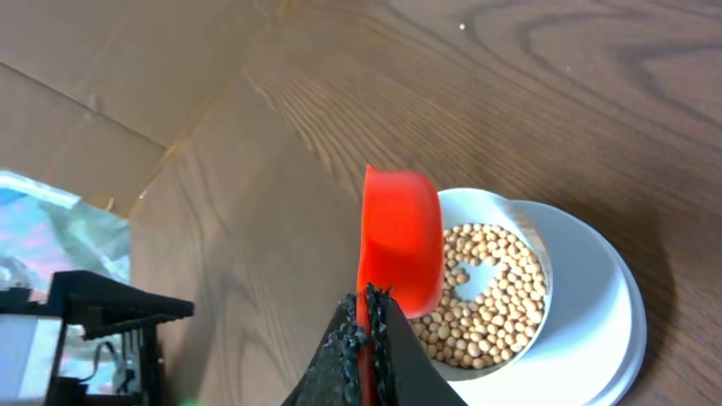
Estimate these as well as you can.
How far back from the lens is the beans @ <486, 299>? Tell me briefly. Approximately 236 millimeters.
is pixel <434, 347> more distant from the lens than the scoop @ <402, 239>
Yes or no? yes
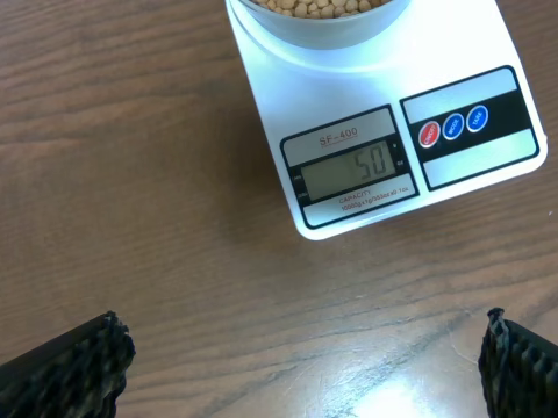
How far back from the lens is the round buttons @ <452, 123>? Tell me briefly. Approximately 208 millimeters.
is pixel <80, 300> more distant from the lens than pixel <341, 63>
Yes or no? yes
